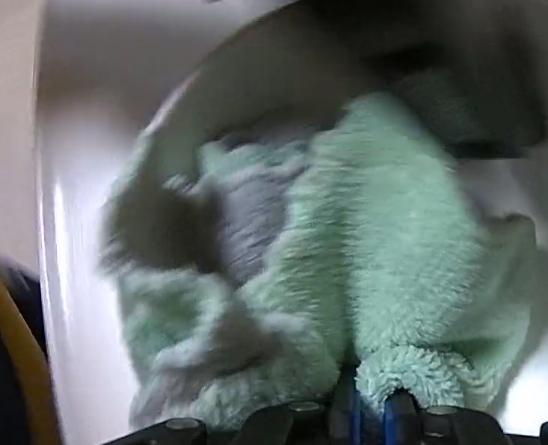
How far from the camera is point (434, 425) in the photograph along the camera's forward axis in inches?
3.73

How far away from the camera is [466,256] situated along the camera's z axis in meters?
0.119

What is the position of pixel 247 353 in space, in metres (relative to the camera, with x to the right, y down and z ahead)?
(-0.006, 0.027, 0.112)

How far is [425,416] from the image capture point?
9.8 cm

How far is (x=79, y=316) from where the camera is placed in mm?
293

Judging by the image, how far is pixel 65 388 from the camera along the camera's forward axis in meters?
0.286

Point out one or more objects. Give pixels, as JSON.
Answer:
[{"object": "green cloth", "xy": [383, 244]}]

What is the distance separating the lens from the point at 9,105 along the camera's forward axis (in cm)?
146.2

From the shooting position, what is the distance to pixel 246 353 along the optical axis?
11.2 cm

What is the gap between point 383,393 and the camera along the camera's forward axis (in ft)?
0.361

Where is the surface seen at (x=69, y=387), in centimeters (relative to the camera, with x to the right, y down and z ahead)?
(-11.7, 8.9, 28.5)

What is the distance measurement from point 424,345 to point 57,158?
10.67 inches
